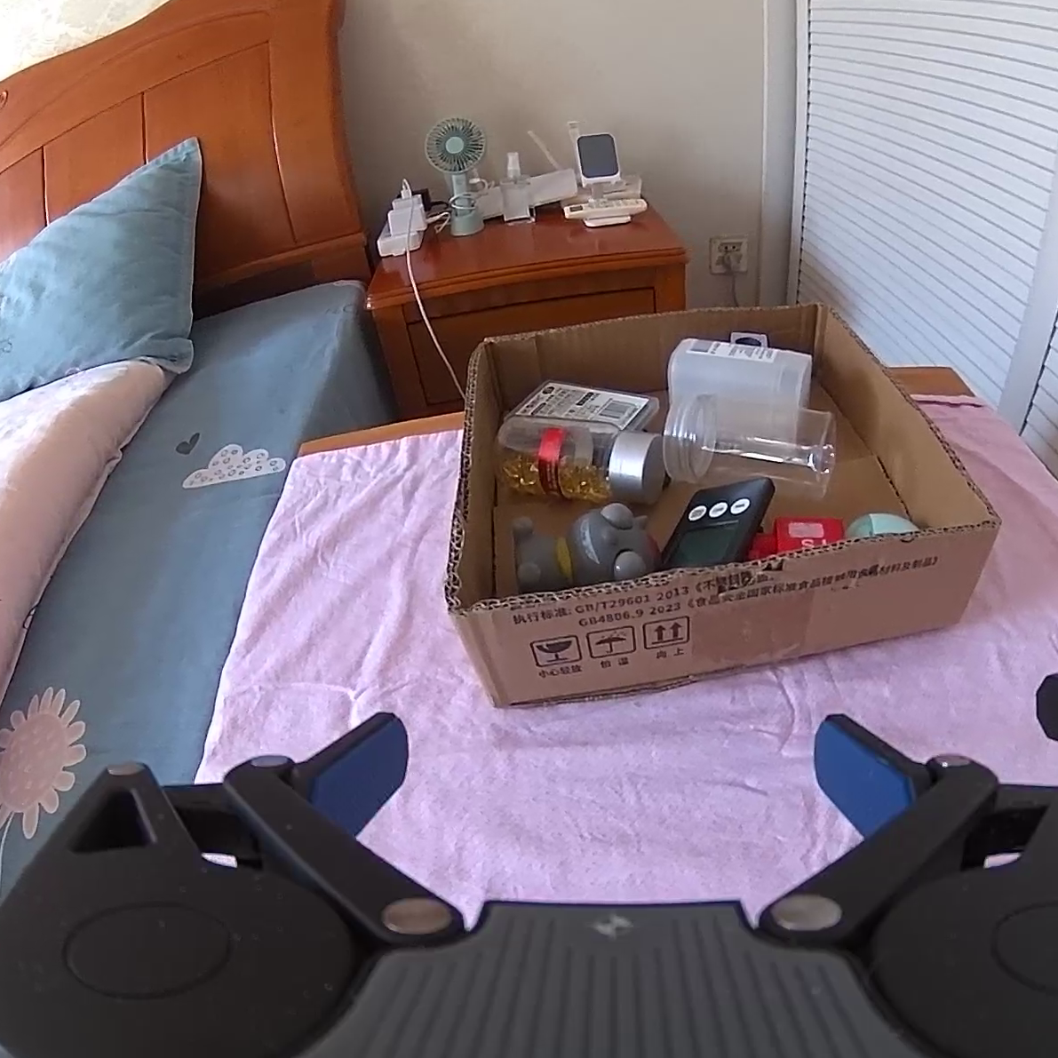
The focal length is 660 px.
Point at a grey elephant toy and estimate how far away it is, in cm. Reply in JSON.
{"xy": [607, 542], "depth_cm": 30.9}
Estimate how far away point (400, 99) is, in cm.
94.9
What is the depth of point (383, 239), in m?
0.95
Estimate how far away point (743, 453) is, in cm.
36.2
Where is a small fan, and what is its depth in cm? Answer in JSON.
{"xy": [453, 145], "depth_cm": 90.8}
